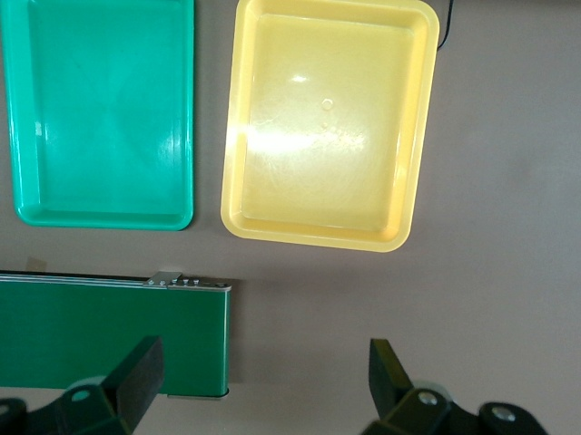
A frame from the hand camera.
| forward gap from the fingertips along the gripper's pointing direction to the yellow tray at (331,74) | 35.0 centimeters |
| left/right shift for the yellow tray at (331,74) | 6.8 centimeters to the right |
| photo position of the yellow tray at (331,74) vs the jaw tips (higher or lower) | higher |
